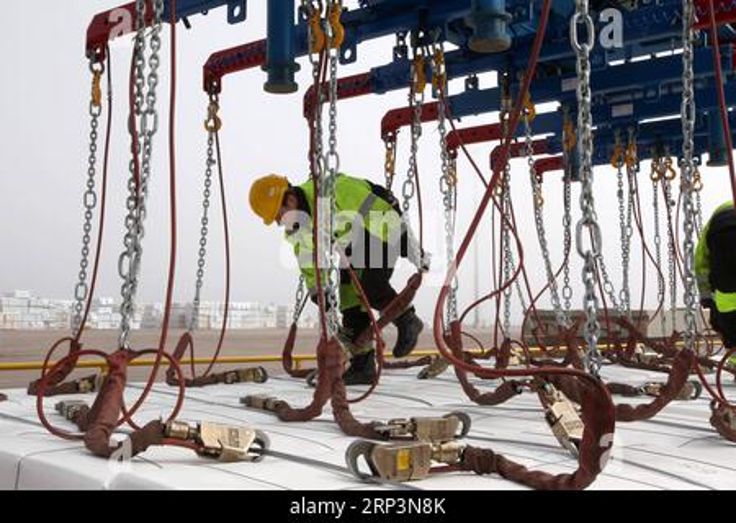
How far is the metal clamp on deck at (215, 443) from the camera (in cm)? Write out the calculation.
Edge pixels: (162, 434), (269, 448)
Real size: about 33.5 cm
Size in pixels = sqrt((269 - 162)^2 + (448 - 434)^2) = 108 px
Focal length: about 710 px
Distance = focal length * real size / size in pixels = 710 * 33.5 / 108 = 220.2 cm
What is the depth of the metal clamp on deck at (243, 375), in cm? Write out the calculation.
Edge pixels: (223, 377), (268, 376)
Real size: about 31.5 cm
Size in pixels = sqrt((268 - 223)^2 + (377 - 376)^2) = 45 px
Distance = focal length * real size / size in pixels = 710 * 31.5 / 45 = 497.0 cm
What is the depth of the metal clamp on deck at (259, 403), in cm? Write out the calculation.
Edge pixels: (242, 396), (285, 403)
Real size: about 21.5 cm
Size in pixels = sqrt((285 - 242)^2 + (403 - 396)^2) = 44 px
Distance = focal length * real size / size in pixels = 710 * 21.5 / 44 = 346.9 cm
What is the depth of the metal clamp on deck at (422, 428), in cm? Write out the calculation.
Edge pixels: (375, 431), (471, 419)
Real size: about 33.8 cm
Size in pixels = sqrt((471 - 375)^2 + (431 - 419)^2) = 97 px
Distance = focal length * real size / size in pixels = 710 * 33.8 / 97 = 247.4 cm
